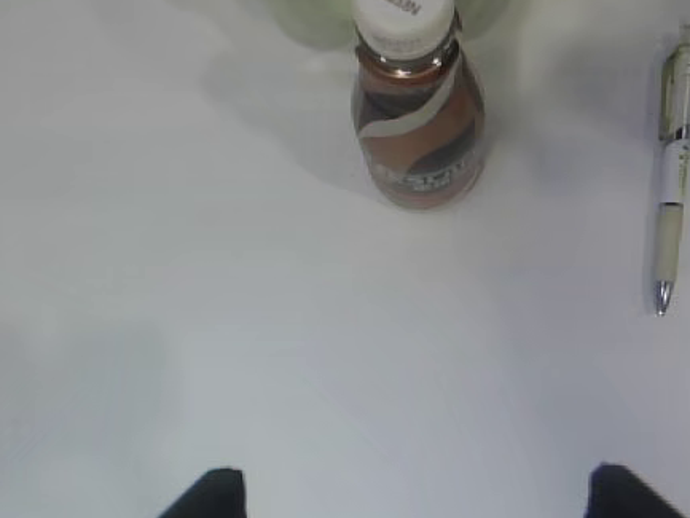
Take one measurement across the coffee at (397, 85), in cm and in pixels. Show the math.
True size ≈ 5.1 cm
Edges: (354, 85), (478, 85)
Size in the image = 478 − 354 = 124 px
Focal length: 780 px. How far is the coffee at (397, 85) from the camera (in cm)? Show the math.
Distance from the camera = focal length × true size ÷ size in the image = 780 × 5.1 ÷ 124 = 32.1 cm
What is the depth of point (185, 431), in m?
0.394
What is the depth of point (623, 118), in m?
0.402
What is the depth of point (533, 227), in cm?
39.7
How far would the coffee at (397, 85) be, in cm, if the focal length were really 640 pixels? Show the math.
Distance from the camera = focal length × true size ÷ size in the image = 640 × 5.1 ÷ 124 = 26.3 cm
